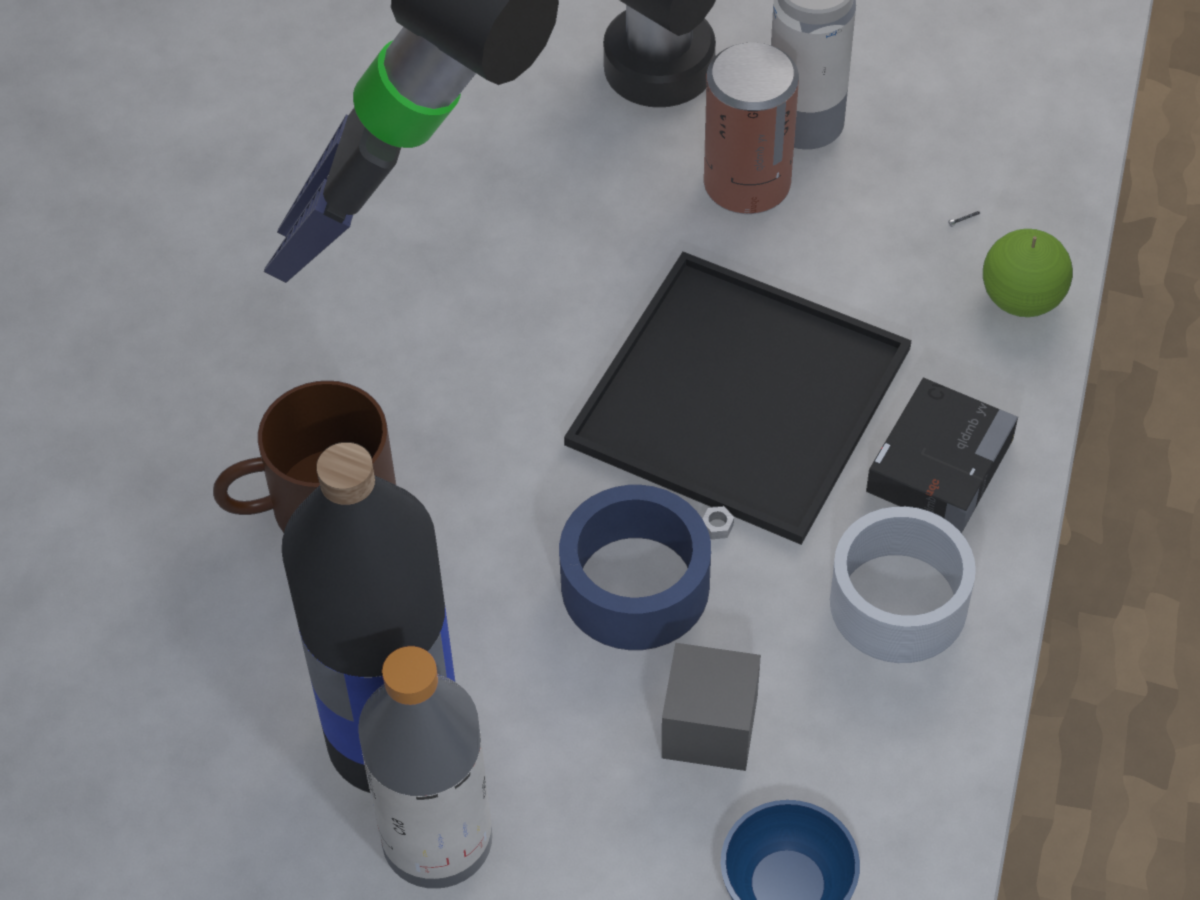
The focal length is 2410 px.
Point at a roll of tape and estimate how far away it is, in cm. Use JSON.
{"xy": [642, 522], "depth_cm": 163.0}
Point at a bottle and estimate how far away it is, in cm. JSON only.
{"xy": [361, 592], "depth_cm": 134.3}
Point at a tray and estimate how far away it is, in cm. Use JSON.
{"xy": [739, 396], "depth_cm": 170.9}
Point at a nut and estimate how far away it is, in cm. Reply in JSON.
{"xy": [722, 516], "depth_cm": 165.0}
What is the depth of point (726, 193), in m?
1.79
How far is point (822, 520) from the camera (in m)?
1.65
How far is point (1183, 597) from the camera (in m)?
2.33
